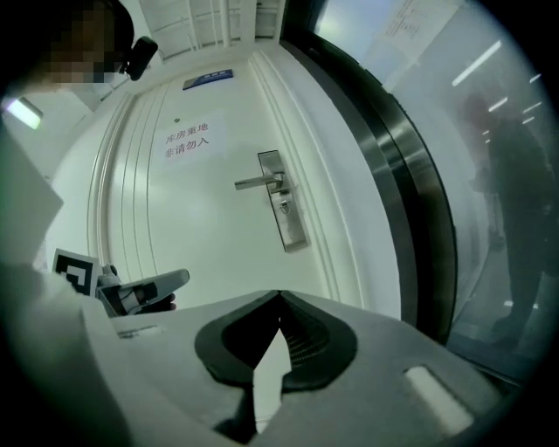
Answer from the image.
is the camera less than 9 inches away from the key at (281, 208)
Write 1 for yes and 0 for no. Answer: 0
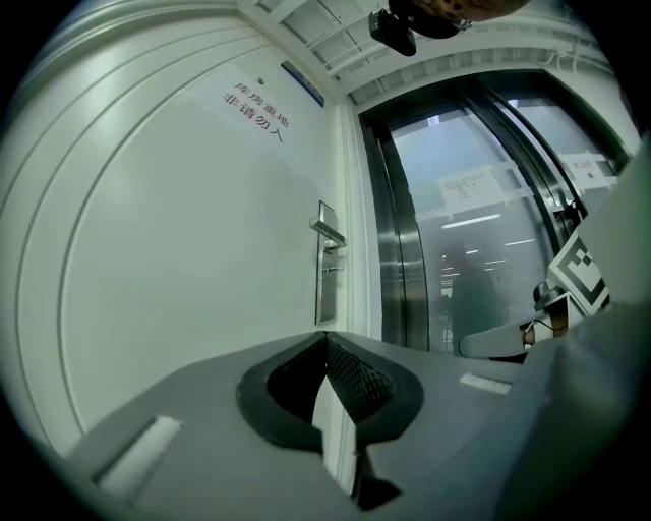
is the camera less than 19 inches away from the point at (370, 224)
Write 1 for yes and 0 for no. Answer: 0
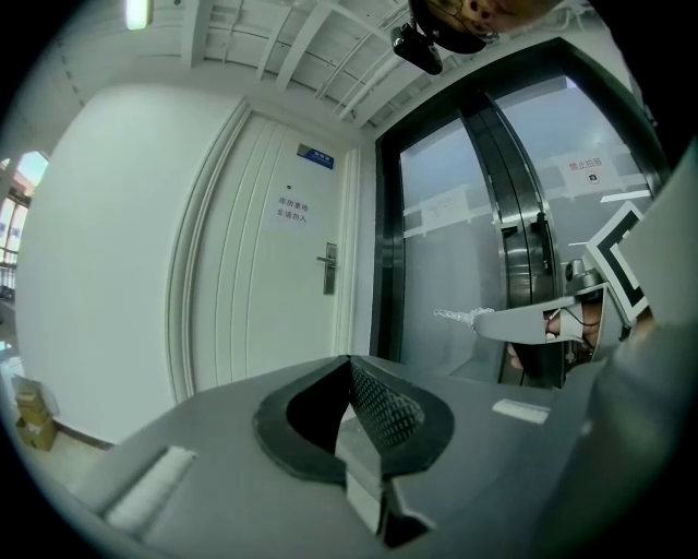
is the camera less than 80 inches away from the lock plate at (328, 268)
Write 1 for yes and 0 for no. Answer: 1
